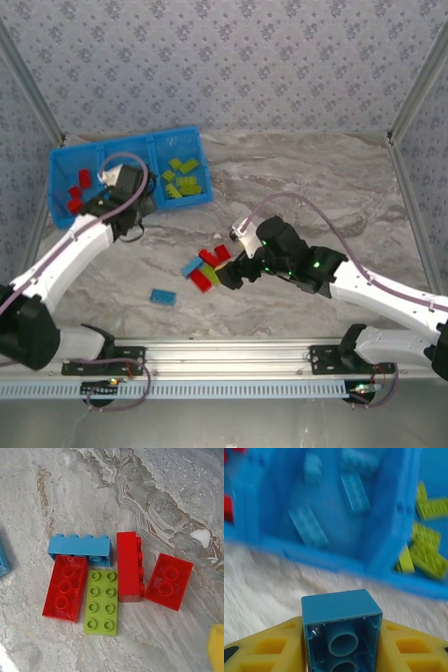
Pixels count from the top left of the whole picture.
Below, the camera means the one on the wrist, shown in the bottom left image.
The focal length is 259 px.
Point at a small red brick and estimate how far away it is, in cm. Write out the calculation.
Position in the image: (170, 581)
Opposite edges: (160, 604), (177, 558)
Span in the image = √((177 - 160)² + (604 - 558)²) = 49 px
Real span ≈ 4.6 cm
Distance = focal length × real span / span in the image = 259 × 4.6 / 49 = 24.3 cm
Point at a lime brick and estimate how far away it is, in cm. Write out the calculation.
Position in the image: (102, 601)
Opposite edges: (100, 569), (100, 634)
Span in the image = 634 - 569 = 65 px
Real span ≈ 6.4 cm
Distance = focal length × real span / span in the image = 259 × 6.4 / 65 = 25.5 cm
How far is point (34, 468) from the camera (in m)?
0.36
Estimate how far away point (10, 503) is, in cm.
34.5
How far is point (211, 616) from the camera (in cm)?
23.8
